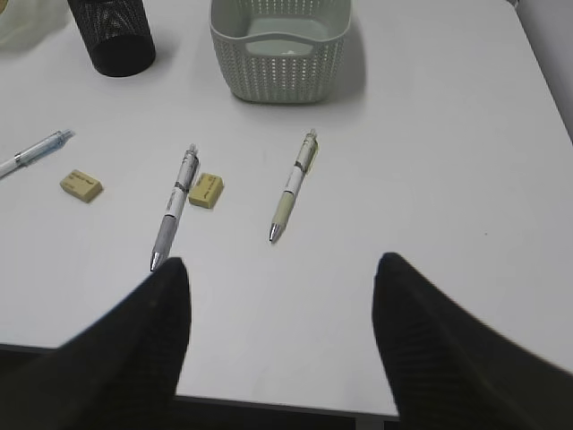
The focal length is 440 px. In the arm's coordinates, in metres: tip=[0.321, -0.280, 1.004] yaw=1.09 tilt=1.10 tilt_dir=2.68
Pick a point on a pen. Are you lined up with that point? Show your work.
Pen: pixel (309, 148)
Going straight down, the gripper lands: below the picture
Error right in the picture ≈ 0.025 m
Error up in the picture ≈ 0.263 m
Picture right, in the arm's axes = (cos(yaw), sin(yaw)) = (cos(1.09), sin(1.09)) = (0.462, 0.887)
Picture up, in the arm's axes = (-sin(yaw), cos(yaw)) = (-0.887, 0.462)
Move = error right × picture right + error up × picture up = 0.025 × (0.462, 0.887) + 0.263 × (-0.887, 0.462) = (-0.222, 0.144) m
Goal = tip + move = (0.321, -0.280) + (-0.222, 0.144) = (0.099, -0.136) m
Length of the move = √((-0.222)² + 0.144²) = 0.265 m
Lined up (within 0.02 m)? 0.265 ≥ 0.02, so no
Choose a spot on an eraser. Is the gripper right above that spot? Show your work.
Eraser: pixel (76, 184)
Going straight down, the gripper lands: below the picture
Error right in the picture ≈ -0.196 m
Error up in the picture ≈ 0.218 m
Picture right, in the arm's axes = (cos(yaw), sin(yaw)) = (cos(1.09), sin(1.09)) = (0.462, 0.887)
Picture up, in the arm's axes = (-sin(yaw), cos(yaw)) = (-0.887, 0.462)
Move = error right × picture right + error up × picture up = -0.196 × (0.462, 0.887) + 0.218 × (-0.887, 0.462) = (-0.284, -0.073) m
Goal = tip + move = (0.321, -0.280) + (-0.284, -0.073) = (0.037, -0.353) m
Length of the move = √((-0.284)² + (-0.073)²) = 0.293 m
Lined up (within 0.02 m)? 0.293 ≥ 0.02, so no
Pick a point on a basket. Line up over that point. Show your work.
Basket: pixel (279, 48)
Going straight down, the gripper lands: below the picture
Error right in the picture ≈ -0.003 m
Error up in the picture ≈ 0.357 m
Picture right, in the arm's axes = (cos(yaw), sin(yaw)) = (cos(1.09), sin(1.09)) = (0.462, 0.887)
Picture up, in the arm's axes = (-sin(yaw), cos(yaw)) = (-0.887, 0.462)
Move = error right × picture right + error up × picture up = -0.003 × (0.462, 0.887) + 0.357 × (-0.887, 0.462) = (-0.318, 0.162) m
Goal = tip + move = (0.321, -0.280) + (-0.318, 0.162) = (0.003, -0.118) m
Length of the move = √((-0.318)² + 0.162²) = 0.357 m
Lined up already (within 0.02 m)? 0.357 ≥ 0.02, so no
